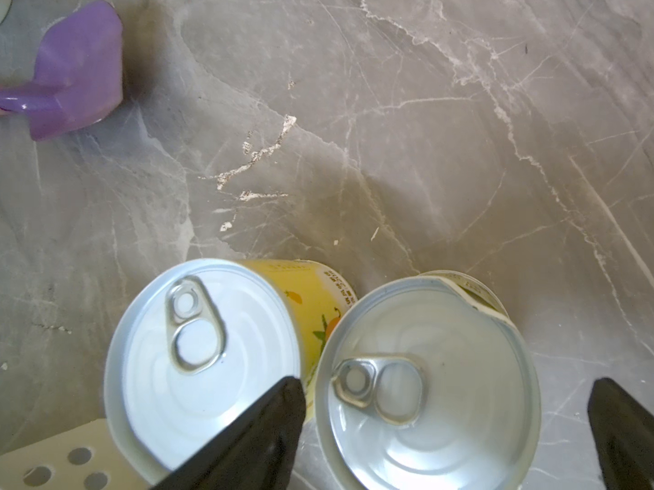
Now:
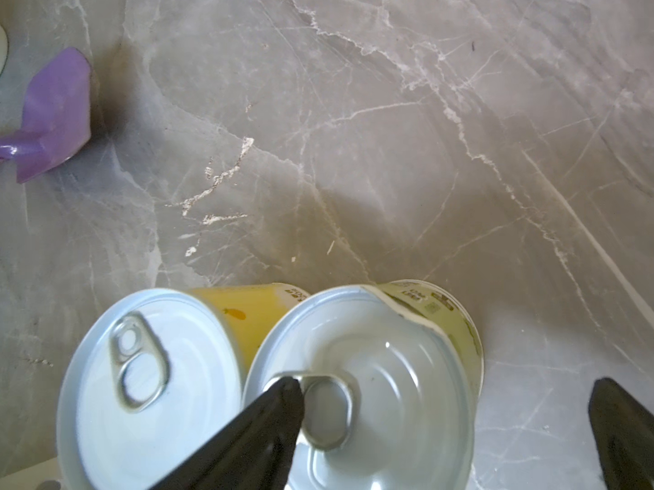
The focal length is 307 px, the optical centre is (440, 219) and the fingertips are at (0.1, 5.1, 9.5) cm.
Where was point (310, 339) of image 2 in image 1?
[384, 323]
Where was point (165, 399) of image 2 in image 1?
[220, 366]
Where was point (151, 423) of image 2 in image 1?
[205, 387]
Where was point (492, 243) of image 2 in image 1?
[535, 242]
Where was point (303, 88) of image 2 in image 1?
[350, 71]
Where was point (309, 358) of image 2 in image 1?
[382, 340]
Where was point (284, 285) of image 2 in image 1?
[322, 266]
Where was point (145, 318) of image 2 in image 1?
[204, 285]
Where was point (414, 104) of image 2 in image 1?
[465, 100]
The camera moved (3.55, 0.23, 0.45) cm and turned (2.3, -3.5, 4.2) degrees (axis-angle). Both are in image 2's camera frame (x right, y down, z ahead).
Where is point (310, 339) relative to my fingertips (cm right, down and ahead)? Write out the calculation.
In image 1: (384, 323)
Lens distortion: small
Without the rotation = (384, 323) rotated by (-2.3, 3.5, -4.2) degrees = (411, 339)
Parallax in x = 411 − 310 = 101 px
Pixels from centre = 411 − 440 = -29 px
Depth = (focal length × move right − pixels from centre × move ahead) / parallax = (307 × 3.55 − (-29) × 0.45) / 101 = (1089.85 − (-13.05)) / 101 = 1102.9 / 101 = 10.9 cm
Right of the camera ≈ -4.6 cm
Down from the camera ≈ 4.0 cm
From the fingertips = (right, down, depth) − fingertips = (-4.6, 4.0, 10.9) − (0.1, 5.1, 9.5) = (-4.7, -1.1, 1.4) cm
Is that point where the fingertips would close? no
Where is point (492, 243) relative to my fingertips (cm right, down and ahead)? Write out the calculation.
In image 1: (535, 242)
Lens distortion: small
Without the rotation = (535, 242) rotated by (-2.3, 3.5, -4.2) degrees = (558, 247)
Parallax in x = 558 − 492 = 66 px
Pixels from centre = 558 − 440 = 118 px
Depth = (focal length × move right − pixels from centre × move ahead) / parallax = (307 × 3.55 − 118 × 0.45) / 66 = (1089.85 − 53.1) / 66 = 1036.75 / 66 = 15.7 cm
Right of the camera = (x − centre x) × depth / focal length = (492 − 440) × 15.7 / 307 = 2.7 cm
Down from the camera = (y − centre y) × depth / focal length = (243 − 219) × 15.7 / 307 = 1.2 cm
From the fingertips = (right, down, depth) − fingertips = (2.7, 1.2, 15.7) − (0.1, 5.1, 9.5) = (2.6, -3.9, 6.2) cm
Is that point where the fingertips would close? no
